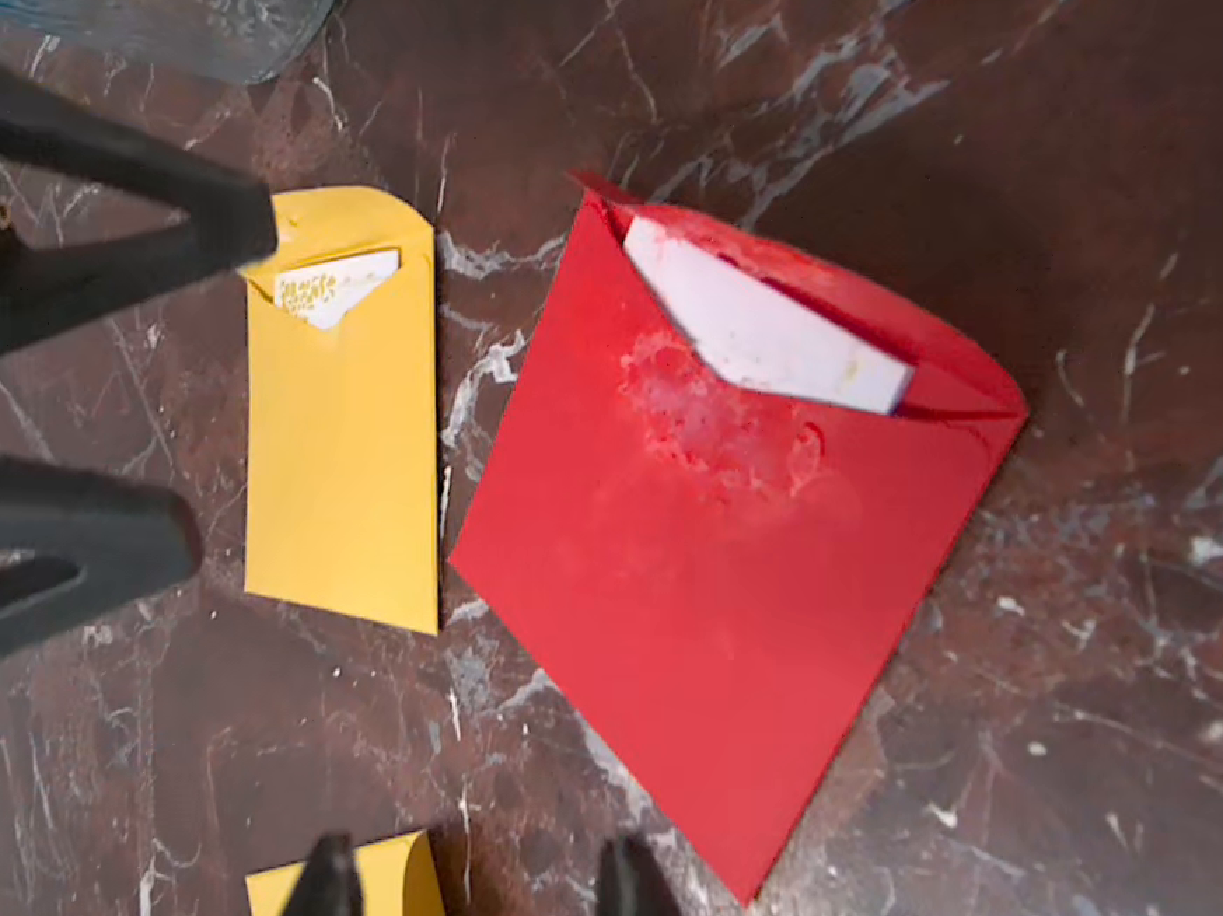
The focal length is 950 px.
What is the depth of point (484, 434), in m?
0.265
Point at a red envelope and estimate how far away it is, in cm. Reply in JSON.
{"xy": [705, 542], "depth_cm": 20.7}
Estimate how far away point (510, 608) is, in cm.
25.0
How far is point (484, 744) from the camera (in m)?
0.258
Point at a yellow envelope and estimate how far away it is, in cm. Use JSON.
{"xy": [341, 507], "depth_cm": 30.9}
